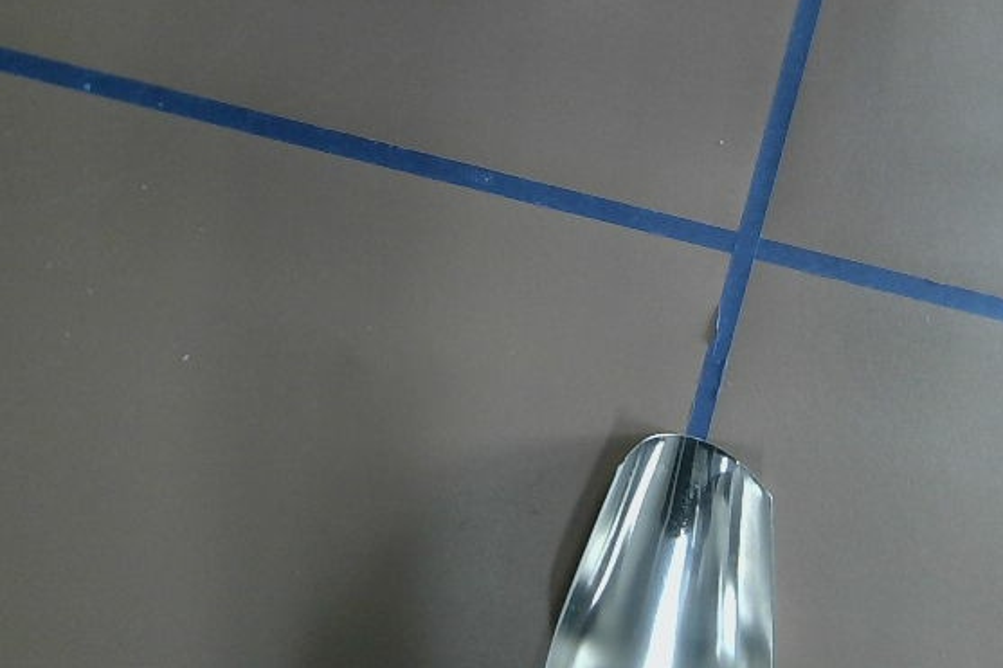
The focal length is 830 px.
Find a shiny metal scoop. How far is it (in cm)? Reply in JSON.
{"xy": [661, 640], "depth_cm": 35.1}
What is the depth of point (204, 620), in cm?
36.2
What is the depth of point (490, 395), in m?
0.365
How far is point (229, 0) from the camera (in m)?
0.347
